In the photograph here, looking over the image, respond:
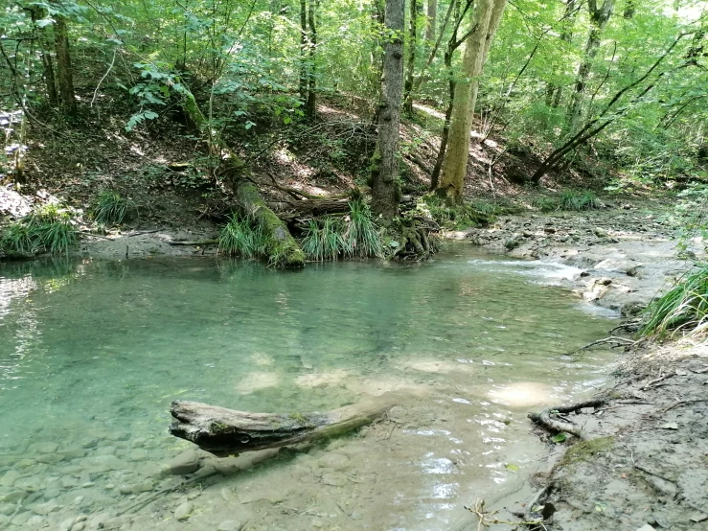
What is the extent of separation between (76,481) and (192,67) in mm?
14184

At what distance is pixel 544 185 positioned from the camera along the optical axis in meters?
19.7

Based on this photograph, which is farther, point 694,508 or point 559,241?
point 559,241

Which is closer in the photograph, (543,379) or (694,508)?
(694,508)

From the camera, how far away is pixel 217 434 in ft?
8.54

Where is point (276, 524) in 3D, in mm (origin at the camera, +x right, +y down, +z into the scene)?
(-385, 1286, 2215)

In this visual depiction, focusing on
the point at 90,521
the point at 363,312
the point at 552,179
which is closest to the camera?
the point at 90,521

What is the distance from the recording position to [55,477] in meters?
2.56

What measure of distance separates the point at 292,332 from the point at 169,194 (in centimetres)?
788

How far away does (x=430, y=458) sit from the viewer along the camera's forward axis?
2732mm

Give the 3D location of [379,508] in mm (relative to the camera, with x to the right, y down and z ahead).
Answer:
(134, 1260, 2314)

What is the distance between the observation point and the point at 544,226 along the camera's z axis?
12.2m

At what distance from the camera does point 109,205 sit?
1020 cm

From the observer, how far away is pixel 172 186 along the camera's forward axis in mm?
11609

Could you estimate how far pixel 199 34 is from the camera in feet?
27.4

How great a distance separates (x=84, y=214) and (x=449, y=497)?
10478 millimetres

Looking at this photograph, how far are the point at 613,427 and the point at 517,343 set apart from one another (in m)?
1.91

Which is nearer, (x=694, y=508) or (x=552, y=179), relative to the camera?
(x=694, y=508)

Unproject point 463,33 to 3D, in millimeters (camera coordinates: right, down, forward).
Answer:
(5770, -12274, 23578)

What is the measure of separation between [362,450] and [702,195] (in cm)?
417

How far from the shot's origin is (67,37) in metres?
10.6

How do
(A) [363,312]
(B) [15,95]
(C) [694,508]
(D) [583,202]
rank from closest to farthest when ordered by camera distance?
(C) [694,508] < (B) [15,95] < (A) [363,312] < (D) [583,202]

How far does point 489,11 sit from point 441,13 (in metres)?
15.6
